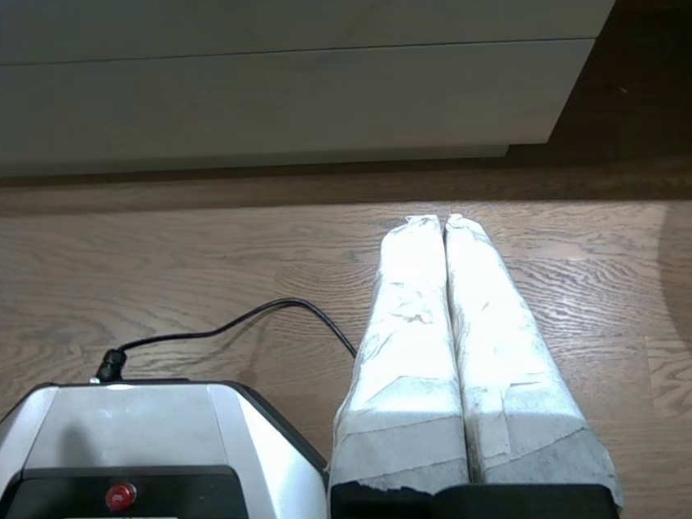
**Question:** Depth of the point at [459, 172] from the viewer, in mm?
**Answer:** 939mm, roughly.

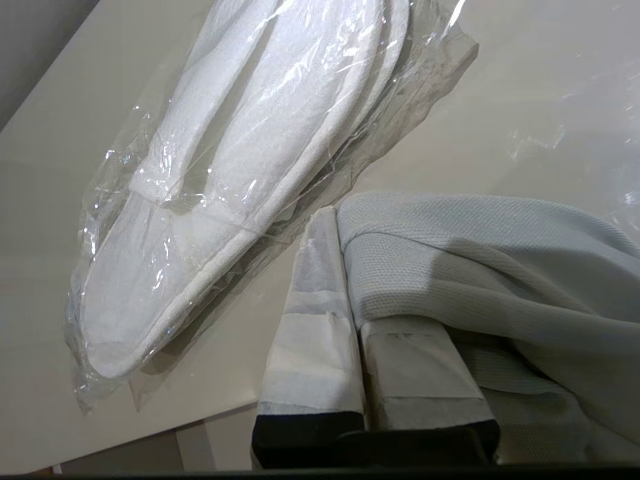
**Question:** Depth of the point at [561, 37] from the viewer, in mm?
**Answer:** 212mm, roughly.

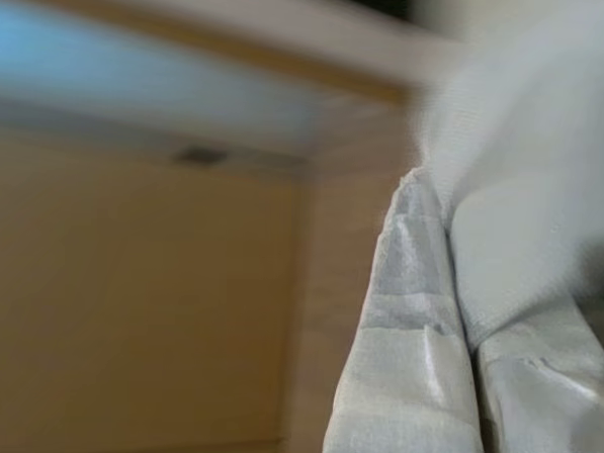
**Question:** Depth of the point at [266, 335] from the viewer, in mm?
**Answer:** 1694mm, roughly.

